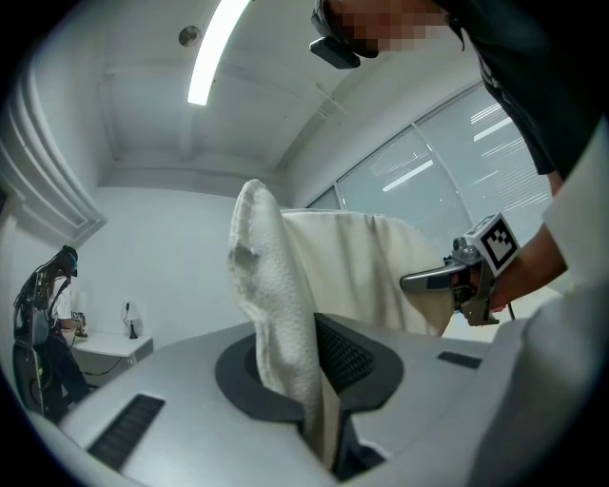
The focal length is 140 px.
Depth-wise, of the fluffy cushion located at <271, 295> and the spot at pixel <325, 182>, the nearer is the fluffy cushion located at <271, 295>.
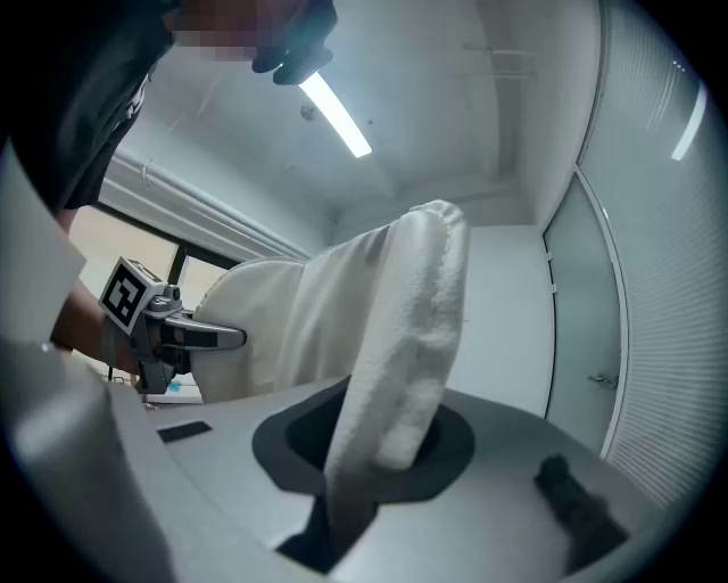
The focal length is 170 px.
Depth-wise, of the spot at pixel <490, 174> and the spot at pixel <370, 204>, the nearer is the spot at pixel <490, 174>.
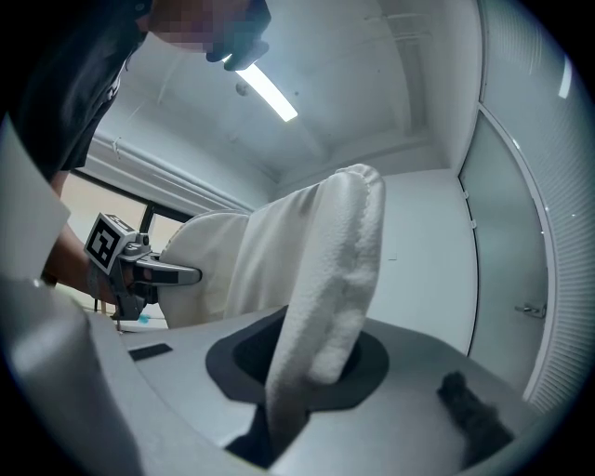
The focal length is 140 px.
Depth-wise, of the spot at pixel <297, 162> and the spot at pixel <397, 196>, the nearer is the spot at pixel <397, 196>.
